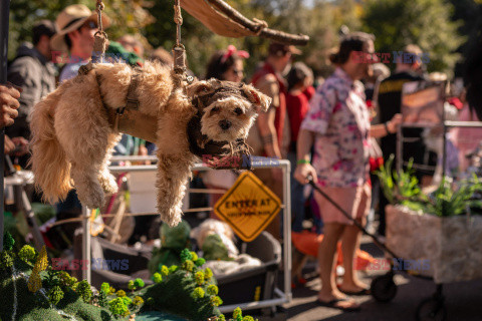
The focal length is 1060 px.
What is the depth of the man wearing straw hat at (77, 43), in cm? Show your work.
Endpoints: (76, 4), (59, 83)
Actual size ≈ 40.0 cm
Size in the image = √((76 - 59)² + (83 - 4)²) = 81 px
Distance = focal length × actual size / size in the image = 1060 × 40.0 / 81 = 523.5 cm
